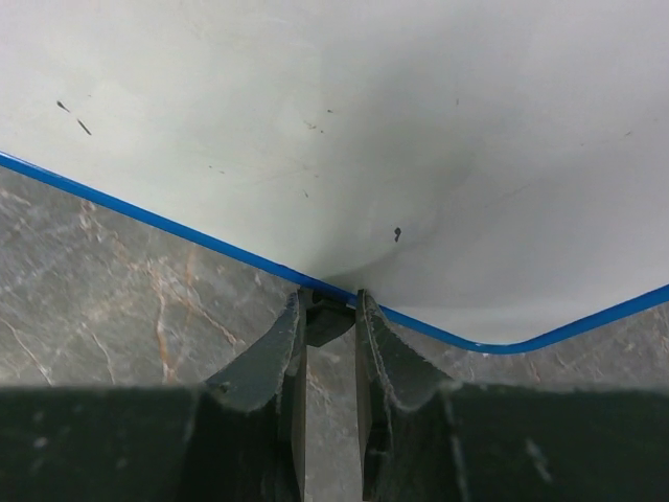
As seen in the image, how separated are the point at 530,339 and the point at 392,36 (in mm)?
123

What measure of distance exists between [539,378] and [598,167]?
0.469ft

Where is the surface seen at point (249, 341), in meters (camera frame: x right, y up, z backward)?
(-0.034, -0.036, -0.179)

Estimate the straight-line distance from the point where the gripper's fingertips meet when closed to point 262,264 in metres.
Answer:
0.027

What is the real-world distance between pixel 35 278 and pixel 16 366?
1.40 inches

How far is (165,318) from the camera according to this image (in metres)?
0.171

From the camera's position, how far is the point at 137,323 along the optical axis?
0.555 ft

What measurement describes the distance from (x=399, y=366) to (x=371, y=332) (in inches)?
0.77

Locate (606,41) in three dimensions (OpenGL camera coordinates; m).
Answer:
(0.047, 0.036, -0.077)

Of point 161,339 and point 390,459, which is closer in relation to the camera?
point 390,459

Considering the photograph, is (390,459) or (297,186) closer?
(390,459)

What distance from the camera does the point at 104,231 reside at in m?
0.158

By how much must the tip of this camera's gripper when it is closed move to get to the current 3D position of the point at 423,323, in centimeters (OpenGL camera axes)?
(3.3, -1.0, -2.0)

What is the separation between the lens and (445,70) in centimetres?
8.8

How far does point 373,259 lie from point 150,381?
0.103 meters

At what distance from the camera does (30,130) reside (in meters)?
0.117

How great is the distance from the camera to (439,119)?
0.097 meters

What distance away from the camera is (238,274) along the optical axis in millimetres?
171

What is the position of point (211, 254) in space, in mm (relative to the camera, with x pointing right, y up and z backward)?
(-45, -1, -167)

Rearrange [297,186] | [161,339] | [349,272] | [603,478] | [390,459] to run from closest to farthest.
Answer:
[603,478] → [390,459] → [297,186] → [349,272] → [161,339]

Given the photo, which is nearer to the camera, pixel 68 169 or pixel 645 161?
pixel 645 161

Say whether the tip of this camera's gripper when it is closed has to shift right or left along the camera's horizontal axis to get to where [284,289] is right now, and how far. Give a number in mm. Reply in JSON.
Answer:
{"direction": "left", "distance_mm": 19}

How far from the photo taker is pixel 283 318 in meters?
0.113

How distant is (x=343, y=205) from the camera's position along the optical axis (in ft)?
0.406

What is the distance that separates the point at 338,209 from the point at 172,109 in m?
0.049

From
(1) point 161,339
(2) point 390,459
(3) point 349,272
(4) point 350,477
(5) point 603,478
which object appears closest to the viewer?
(5) point 603,478

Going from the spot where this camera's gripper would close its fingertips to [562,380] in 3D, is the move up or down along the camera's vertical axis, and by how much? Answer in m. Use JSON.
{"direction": "down", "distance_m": 0.044}
